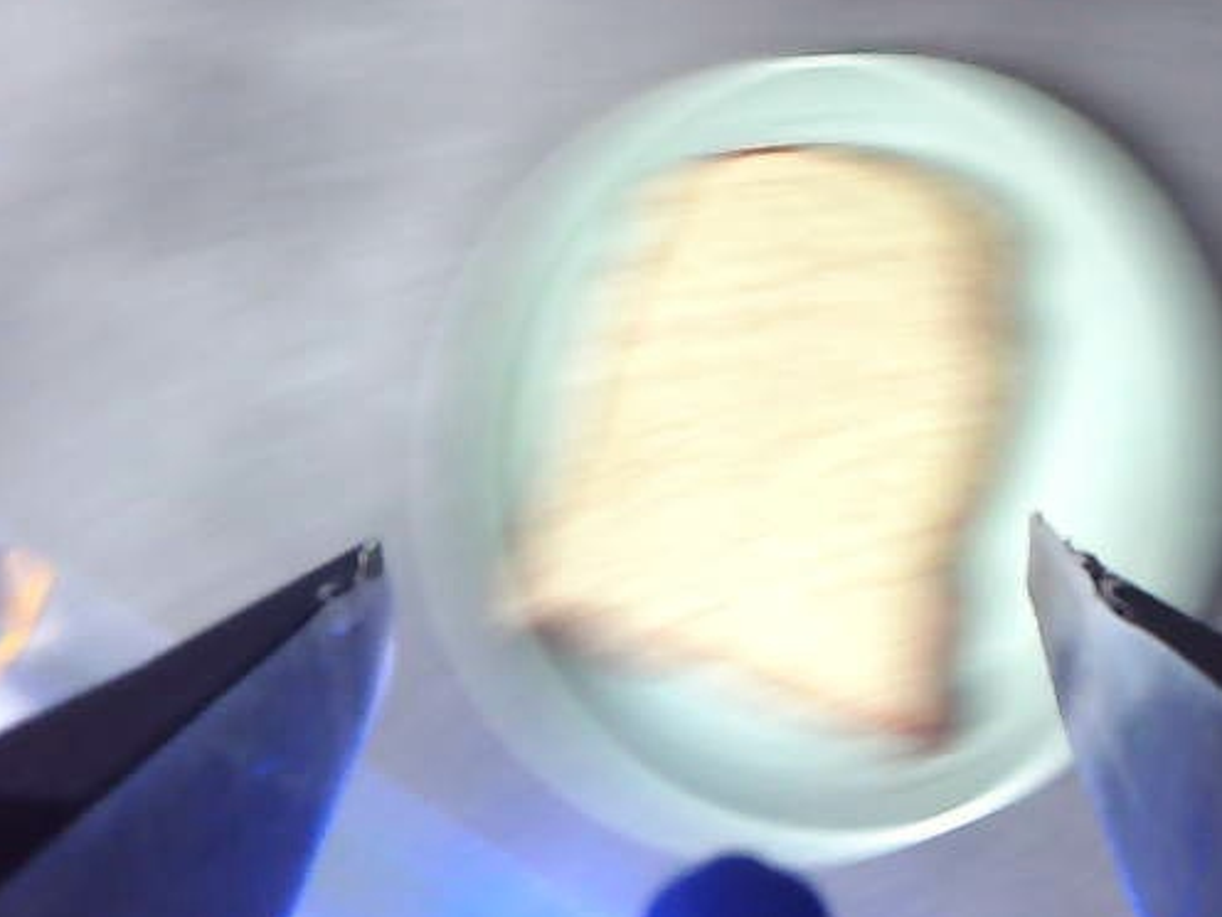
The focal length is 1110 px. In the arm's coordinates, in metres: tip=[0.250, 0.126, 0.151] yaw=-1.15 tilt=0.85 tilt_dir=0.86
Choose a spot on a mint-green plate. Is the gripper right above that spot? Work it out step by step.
Mint-green plate: at (1124, 432)
Where the gripper would land: (986, 682)
Gap right in the picture ≈ 0.038 m
Gap up in the picture ≈ 0.054 m
Picture right, in the arm's axes = (cos(yaw), sin(yaw)) = (cos(-1.15), sin(-1.15)) = (0.408, -0.913)
Picture up, in the arm's axes = (-sin(yaw), cos(yaw)) = (0.913, 0.408)
Move = gap right × picture right + gap up × picture up = 0.038 × (0.408, -0.913) + 0.054 × (0.913, 0.408) = (0.065, -0.013) m
Goal = tip + move = (0.250, 0.126) + (0.065, -0.013) = (0.315, 0.113) m
Length of the move = √(0.065² + (-0.013)²) = 0.066 m
Lined up (within 0.02 m)? 0.066 ≥ 0.02, so no
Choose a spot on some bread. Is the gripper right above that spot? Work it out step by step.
Bread: at (762, 481)
Where the gripper would land: (986, 682)
Gap right in the picture ≈ -0.045 m
Gap up in the picture ≈ 0.046 m
Picture right, in the arm's axes = (cos(yaw), sin(yaw)) = (cos(-1.15), sin(-1.15)) = (0.408, -0.913)
Picture up, in the arm's axes = (-sin(yaw), cos(yaw)) = (0.913, 0.408)
Move = gap right × picture right + gap up × picture up = -0.045 × (0.408, -0.913) + 0.046 × (0.913, 0.408) = (0.024, 0.060) m
Goal = tip + move = (0.250, 0.126) + (0.024, 0.060) = (0.274, 0.186) m
Length of the move = √(0.024² + 0.060²) = 0.065 m
Lined up (within 0.02 m)? 0.065 ≥ 0.02, so no
